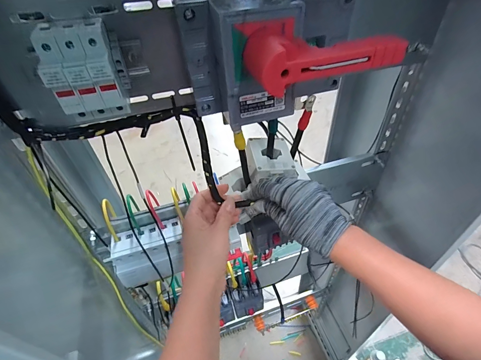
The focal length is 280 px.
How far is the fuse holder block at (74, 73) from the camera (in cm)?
26.1
